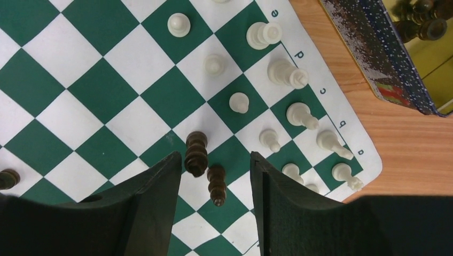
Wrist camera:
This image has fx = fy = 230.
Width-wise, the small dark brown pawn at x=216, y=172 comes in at 1.4 cm.
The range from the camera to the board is 17.7 cm.
